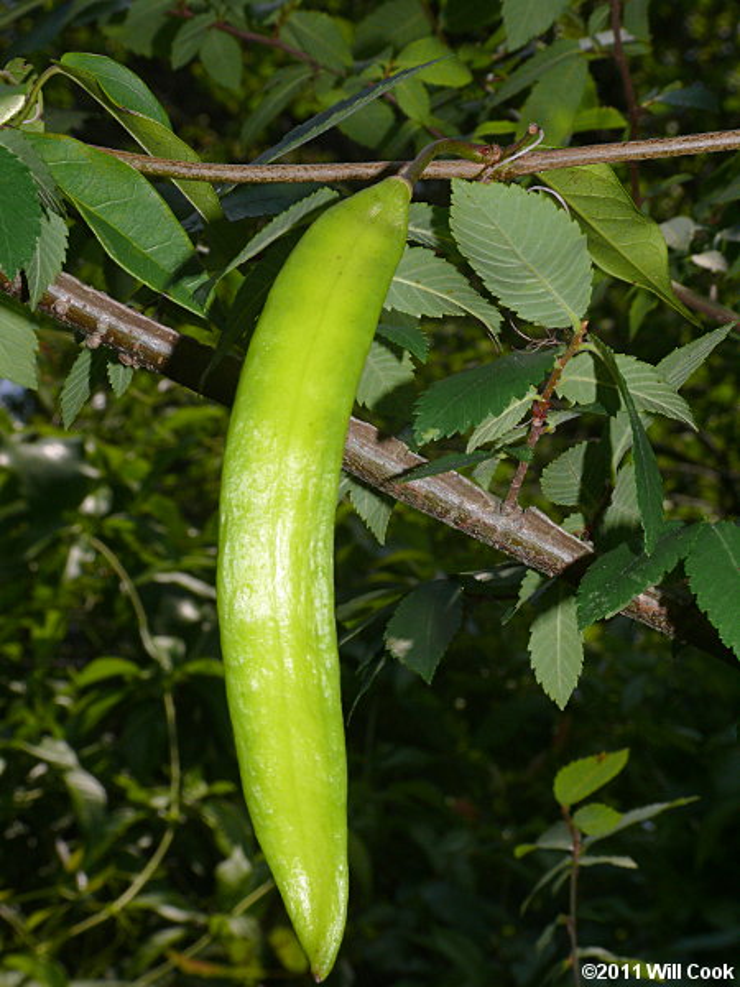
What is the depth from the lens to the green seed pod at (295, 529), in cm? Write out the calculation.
Edges: (386, 180), (315, 979)
Physical size parallel to the image plane ~ 11.9 cm
Size in the image = sqrt((386 - 315)**2 + (979 - 180)**2) = 802 px
Focal length ~ 1630 px
Distance from the camera = focal length * physical size / size in the image = 1630 * 11.9 / 802 = 24.2 cm
